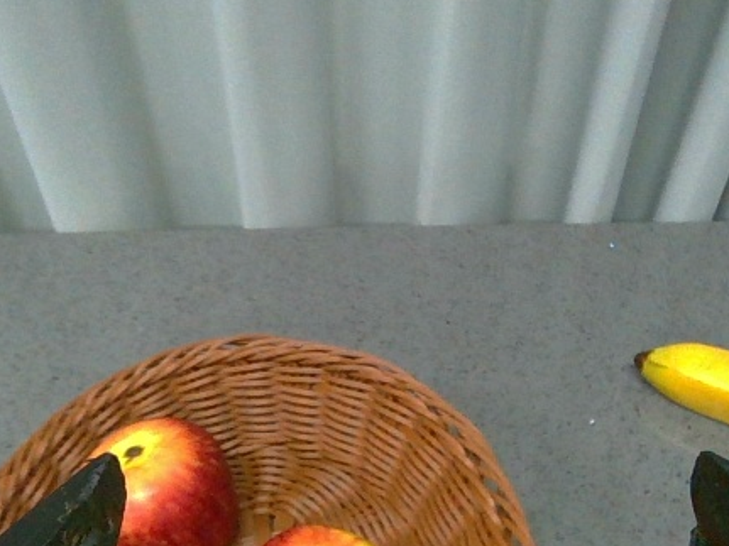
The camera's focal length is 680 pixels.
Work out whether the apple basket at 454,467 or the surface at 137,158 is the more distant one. surface at 137,158
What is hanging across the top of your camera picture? It is a pale, greyish-white curtain with vertical folds.
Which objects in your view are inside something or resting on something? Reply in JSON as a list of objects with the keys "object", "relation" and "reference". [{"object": "red and yellow fruits", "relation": "in", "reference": "wicker basket"}, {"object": "wicker basket", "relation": "on", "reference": "grey surface"}, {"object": "yellow object", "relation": "on", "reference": "grey surface"}]
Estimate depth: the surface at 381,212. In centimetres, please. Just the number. 57.6
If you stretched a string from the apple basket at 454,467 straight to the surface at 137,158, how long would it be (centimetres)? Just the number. 37.5
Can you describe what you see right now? A woven brown basket holding red and yellow apple-like fruits sits on a speckled grey surface in front of a pale curtain, with a yellow banana-like object off to the right and dark gripper tips at the lower edges.
